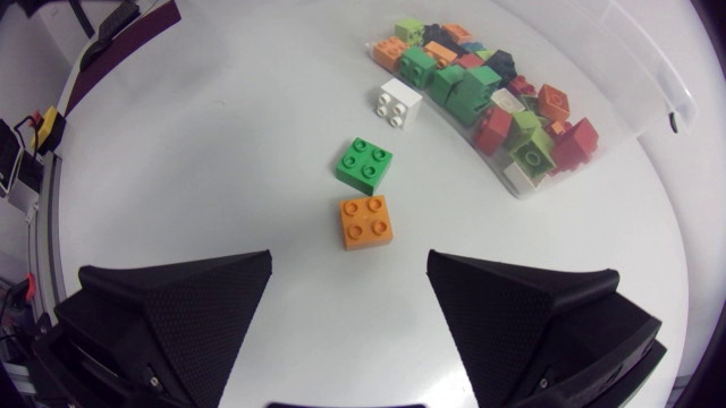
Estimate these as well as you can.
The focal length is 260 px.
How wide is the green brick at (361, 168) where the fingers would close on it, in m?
0.031 metres
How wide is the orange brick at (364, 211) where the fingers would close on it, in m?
0.031 metres
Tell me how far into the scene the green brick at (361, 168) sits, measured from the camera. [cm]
18.5 centimetres
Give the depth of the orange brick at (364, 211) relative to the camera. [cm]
17.2 centimetres
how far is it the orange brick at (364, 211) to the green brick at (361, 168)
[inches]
1.3 inches
